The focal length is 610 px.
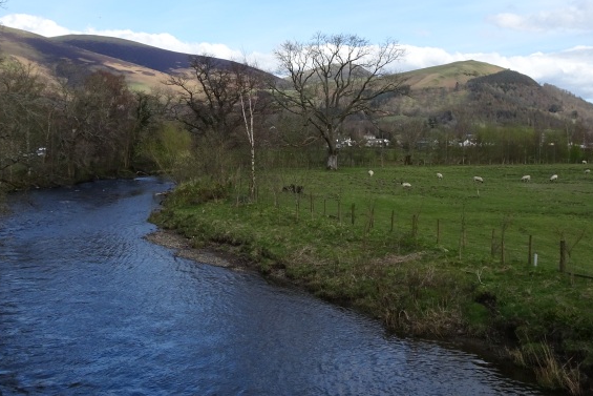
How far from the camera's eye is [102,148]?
6922 cm

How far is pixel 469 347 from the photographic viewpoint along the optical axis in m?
18.2

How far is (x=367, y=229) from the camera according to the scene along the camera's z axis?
91.3ft

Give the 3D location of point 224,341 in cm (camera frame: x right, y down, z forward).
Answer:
(-217, 429, 1876)

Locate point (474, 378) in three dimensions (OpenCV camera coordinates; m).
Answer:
(4.60, 4.62, 16.07)

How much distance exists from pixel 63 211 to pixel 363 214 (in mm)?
22986

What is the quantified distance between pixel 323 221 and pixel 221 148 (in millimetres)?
13832

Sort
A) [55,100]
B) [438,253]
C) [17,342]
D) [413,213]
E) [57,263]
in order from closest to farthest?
[17,342]
[438,253]
[57,263]
[413,213]
[55,100]

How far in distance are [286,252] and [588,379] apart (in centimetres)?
1461

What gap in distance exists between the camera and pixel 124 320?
66.8 feet

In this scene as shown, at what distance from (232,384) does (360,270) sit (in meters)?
9.25

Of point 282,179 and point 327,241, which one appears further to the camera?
point 282,179

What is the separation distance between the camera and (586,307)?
56.3ft

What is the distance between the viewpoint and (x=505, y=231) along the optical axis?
28597mm

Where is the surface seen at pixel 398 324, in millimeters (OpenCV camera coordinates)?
(3273, 4006, 19916)

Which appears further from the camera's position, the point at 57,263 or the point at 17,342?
the point at 57,263

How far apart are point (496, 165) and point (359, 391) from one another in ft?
200

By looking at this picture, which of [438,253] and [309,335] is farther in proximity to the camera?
[438,253]

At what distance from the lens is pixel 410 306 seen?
20.5 metres

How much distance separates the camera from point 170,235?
3552 cm

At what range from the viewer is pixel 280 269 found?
2670cm

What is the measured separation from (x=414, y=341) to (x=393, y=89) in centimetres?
5164

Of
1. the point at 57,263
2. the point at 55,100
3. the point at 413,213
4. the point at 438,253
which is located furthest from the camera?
the point at 55,100
